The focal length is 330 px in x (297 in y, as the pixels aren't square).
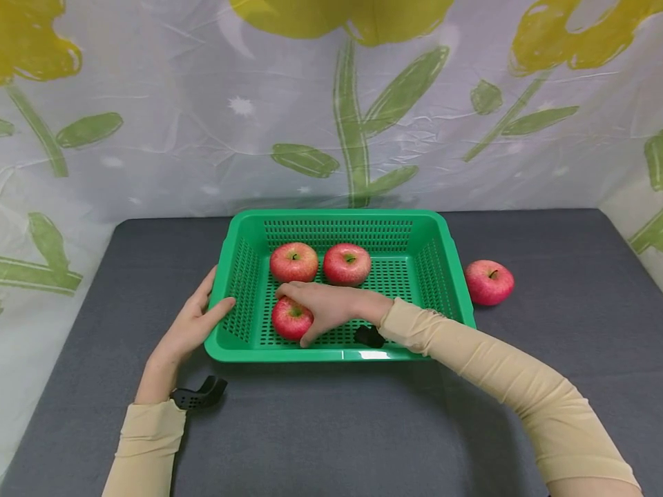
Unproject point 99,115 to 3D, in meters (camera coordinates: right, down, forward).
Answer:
(-0.292, -0.186, 0.425)

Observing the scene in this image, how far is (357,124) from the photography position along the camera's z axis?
456 mm

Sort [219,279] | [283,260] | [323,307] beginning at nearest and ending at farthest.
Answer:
[323,307] < [219,279] < [283,260]

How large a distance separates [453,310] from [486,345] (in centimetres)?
12.1

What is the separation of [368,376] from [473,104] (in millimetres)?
445

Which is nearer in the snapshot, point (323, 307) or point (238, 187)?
point (323, 307)

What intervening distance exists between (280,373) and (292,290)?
14.6 centimetres

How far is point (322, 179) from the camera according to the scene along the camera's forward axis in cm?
56.8

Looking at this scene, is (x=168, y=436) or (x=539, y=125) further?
(x=539, y=125)

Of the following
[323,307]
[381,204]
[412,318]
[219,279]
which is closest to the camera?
[412,318]

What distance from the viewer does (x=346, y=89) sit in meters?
0.401

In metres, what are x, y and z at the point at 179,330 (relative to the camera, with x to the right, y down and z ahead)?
(-0.181, 0.108, 0.398)

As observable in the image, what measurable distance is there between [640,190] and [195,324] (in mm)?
783

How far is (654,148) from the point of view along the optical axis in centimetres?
55.7

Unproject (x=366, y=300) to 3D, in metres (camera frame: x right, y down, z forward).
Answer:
(0.043, 0.070, 0.402)

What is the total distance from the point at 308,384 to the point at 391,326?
0.197m

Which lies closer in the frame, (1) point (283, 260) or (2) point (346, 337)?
(2) point (346, 337)

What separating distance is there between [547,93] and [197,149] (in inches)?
19.26

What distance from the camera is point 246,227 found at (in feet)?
1.763

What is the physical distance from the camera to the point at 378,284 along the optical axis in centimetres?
58.0

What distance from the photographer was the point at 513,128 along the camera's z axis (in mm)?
492

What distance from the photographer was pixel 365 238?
593 mm

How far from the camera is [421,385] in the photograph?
482 mm
